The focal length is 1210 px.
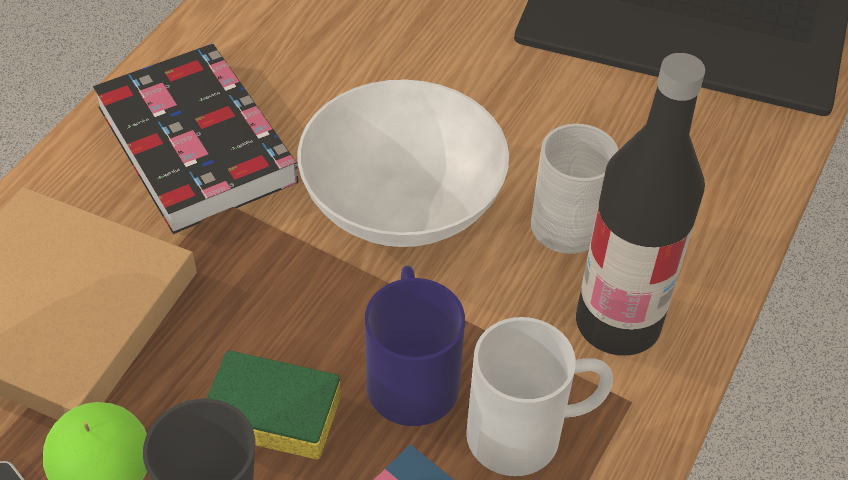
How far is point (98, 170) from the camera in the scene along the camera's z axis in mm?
1166

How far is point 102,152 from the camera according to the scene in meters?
1.180

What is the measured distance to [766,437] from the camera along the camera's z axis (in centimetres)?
195.8

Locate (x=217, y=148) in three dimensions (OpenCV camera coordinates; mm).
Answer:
(-195, -87, 1147)

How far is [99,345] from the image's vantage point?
1000 mm

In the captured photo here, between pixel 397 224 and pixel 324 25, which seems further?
pixel 324 25

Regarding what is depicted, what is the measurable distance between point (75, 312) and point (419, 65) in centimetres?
45.2

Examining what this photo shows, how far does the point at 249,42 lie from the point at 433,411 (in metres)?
0.499

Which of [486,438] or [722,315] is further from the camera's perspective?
[722,315]

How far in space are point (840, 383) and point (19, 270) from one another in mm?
1449

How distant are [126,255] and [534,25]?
50.7cm

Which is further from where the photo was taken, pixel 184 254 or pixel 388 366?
pixel 184 254

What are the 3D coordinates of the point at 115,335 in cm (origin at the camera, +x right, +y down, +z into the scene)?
(-25.6, 7.9, 100.6)

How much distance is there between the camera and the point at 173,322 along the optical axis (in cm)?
105.4

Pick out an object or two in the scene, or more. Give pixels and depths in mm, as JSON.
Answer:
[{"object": "book", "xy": [195, 137], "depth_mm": 1155}, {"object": "mug", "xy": [414, 332], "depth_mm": 1021}]

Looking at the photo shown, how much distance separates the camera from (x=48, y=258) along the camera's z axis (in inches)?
41.54

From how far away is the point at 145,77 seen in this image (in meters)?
1.205

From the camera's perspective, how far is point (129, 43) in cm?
251.0
